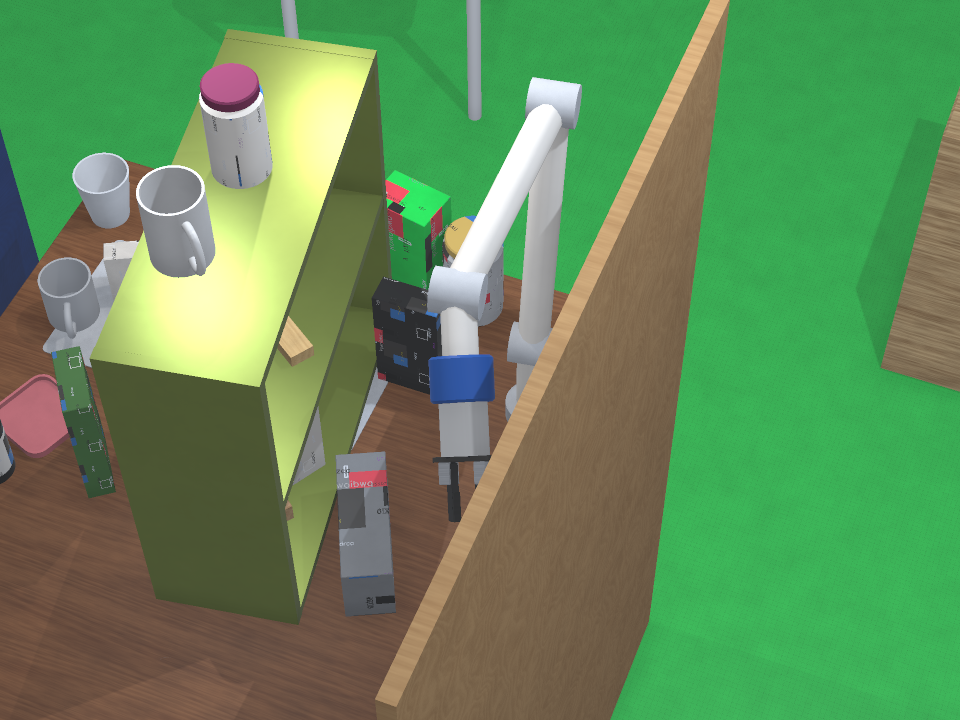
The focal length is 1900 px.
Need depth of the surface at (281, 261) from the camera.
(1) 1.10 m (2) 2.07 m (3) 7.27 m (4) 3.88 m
2

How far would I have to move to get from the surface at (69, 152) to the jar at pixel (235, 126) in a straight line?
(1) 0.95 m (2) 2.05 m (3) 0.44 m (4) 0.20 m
2

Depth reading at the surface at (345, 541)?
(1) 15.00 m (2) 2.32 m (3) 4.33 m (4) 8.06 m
2

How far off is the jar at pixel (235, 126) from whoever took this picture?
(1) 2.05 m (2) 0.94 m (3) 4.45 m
1

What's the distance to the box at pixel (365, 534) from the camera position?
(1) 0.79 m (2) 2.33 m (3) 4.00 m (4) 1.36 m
2

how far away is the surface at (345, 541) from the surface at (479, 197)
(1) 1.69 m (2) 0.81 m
1

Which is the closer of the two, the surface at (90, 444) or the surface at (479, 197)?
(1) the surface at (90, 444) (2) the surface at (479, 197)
1

